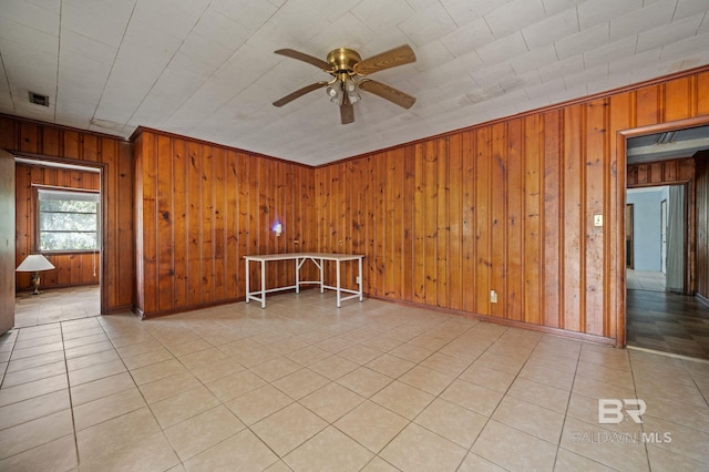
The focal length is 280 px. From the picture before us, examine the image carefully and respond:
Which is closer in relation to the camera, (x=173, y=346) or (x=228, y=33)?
(x=228, y=33)

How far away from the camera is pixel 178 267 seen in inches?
164

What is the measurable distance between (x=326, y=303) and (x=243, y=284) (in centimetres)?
149

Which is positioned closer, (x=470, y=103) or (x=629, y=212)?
(x=470, y=103)

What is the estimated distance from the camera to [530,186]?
3363mm

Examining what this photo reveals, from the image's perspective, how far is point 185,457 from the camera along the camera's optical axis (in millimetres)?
1447

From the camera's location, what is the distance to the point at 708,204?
4.53 metres

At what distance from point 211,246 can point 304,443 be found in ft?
12.2

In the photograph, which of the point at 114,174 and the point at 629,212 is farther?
the point at 629,212

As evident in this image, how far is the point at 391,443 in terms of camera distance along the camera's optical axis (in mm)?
1544

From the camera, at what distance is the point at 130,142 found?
4.34 metres

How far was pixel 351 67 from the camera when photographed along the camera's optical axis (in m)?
2.19

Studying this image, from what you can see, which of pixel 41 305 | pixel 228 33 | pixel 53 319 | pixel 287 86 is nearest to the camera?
pixel 228 33

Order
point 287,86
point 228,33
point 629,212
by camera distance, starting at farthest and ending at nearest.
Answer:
point 629,212 > point 287,86 > point 228,33

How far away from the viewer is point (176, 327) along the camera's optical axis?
3508mm

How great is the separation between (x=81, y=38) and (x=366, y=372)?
3.34 m

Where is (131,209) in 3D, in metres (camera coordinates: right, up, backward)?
(-3.40, 0.40, -4.32)

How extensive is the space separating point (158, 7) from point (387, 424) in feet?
9.68

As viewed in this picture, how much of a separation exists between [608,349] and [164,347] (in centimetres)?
441

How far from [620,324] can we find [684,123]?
1928mm

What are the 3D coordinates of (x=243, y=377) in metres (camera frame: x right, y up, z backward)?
(-0.89, -1.13, -2.27)

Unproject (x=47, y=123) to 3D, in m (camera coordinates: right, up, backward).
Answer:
(-3.94, 1.44, -3.64)

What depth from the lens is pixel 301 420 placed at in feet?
5.71
